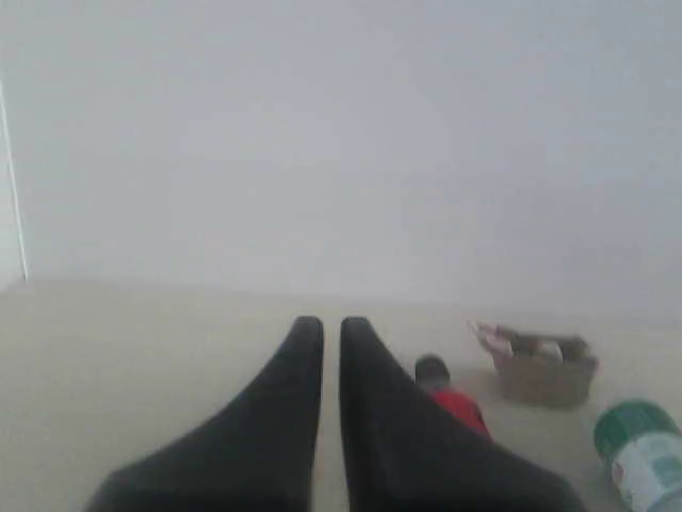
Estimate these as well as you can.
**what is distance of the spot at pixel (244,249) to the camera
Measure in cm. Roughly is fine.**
approx. 70cm

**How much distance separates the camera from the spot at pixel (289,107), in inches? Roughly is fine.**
approx. 25in

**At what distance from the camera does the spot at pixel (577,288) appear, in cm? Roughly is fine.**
approx. 69cm

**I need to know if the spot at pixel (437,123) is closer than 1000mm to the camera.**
yep

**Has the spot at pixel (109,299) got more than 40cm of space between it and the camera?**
yep

